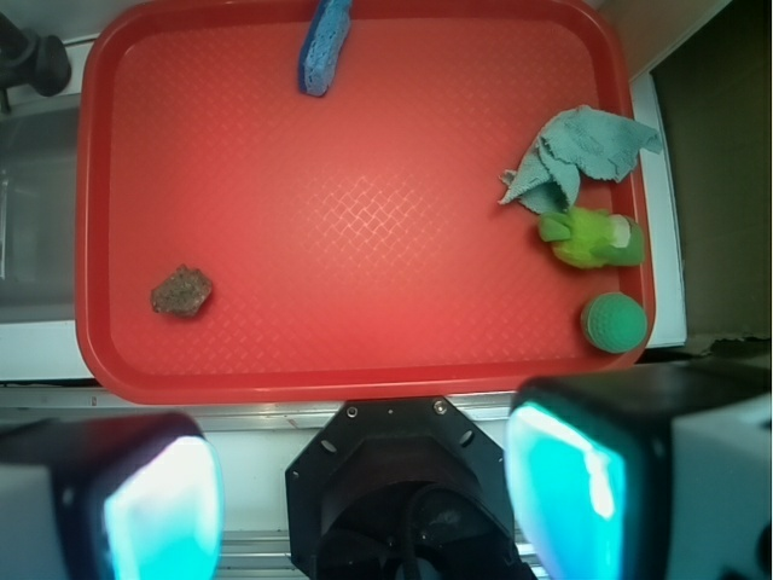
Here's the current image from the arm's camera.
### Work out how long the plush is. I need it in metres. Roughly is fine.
~0.07 m

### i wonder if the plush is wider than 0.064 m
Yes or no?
no

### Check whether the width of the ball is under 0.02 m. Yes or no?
no

